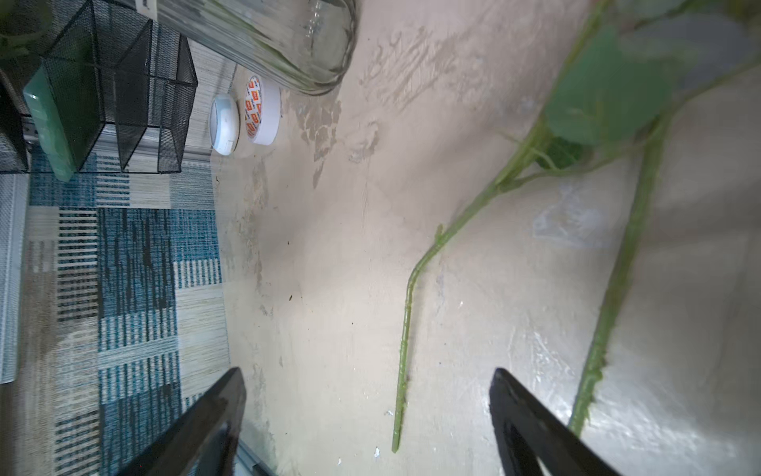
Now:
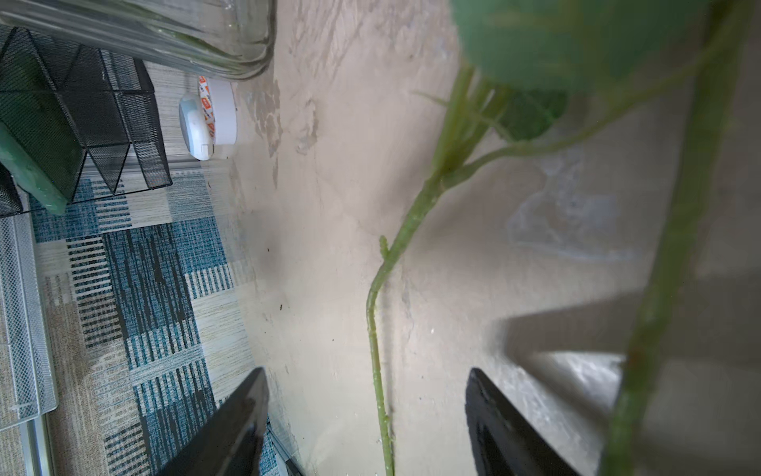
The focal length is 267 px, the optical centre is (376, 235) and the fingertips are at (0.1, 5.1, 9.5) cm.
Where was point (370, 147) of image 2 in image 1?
[428, 164]
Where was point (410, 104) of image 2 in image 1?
[468, 140]
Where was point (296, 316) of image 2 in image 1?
[309, 305]
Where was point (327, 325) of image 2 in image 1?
[348, 310]
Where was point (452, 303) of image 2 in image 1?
[482, 281]
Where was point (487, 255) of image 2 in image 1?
[515, 244]
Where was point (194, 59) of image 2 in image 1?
[274, 69]
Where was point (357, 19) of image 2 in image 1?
[433, 75]
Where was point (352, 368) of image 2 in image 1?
[369, 349]
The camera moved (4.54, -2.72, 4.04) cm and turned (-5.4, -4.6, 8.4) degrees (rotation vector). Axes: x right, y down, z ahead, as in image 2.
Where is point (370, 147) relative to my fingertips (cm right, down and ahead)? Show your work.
Same point in image 1: (428, 164)
Lens distortion: small
Corrected for the turn = (428, 164) rotated by (5.4, 4.6, -8.4) degrees = (439, 126)
Disparity in x = 439 - 370 = 69 px
Pixels from centre = 439 - 376 = 63 px
Depth = (focal length * move right - pixels from centre * move ahead) / disparity = (267 * 4.54 - 63 * 4.04) / 69 = (1212.18 - 254.52) / 69 = 957.66 / 69 = 13.9 cm
Right of the camera: about -0.3 cm
Down from the camera: about -4.3 cm
Offset = (right, down, depth) - fingertips = (-0.3, -4.3, 13.9) - (0.1, 5.1, 9.5) = (-0.4, -9.4, 4.4) cm
Between the fingers? no
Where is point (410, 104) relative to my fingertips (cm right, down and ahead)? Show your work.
Same point in image 1: (468, 140)
Lens distortion: small
Corrected for the turn = (468, 140) rotated by (5.4, 4.6, -8.4) degrees = (479, 92)
Disparity in x = 479 - 410 = 69 px
Pixels from centre = 479 - 376 = 103 px
Depth = (focal length * move right - pixels from centre * move ahead) / disparity = (267 * 4.54 - 103 * 4.04) / 69 = (1212.18 - 416.12) / 69 = 796.06 / 69 = 11.5 cm
Right of the camera: about 1.5 cm
Down from the camera: about -5.2 cm
Offset = (right, down, depth) - fingertips = (1.5, -5.2, 11.5) - (0.1, 5.1, 9.5) = (1.4, -10.3, 2.0) cm
Between the fingers? no
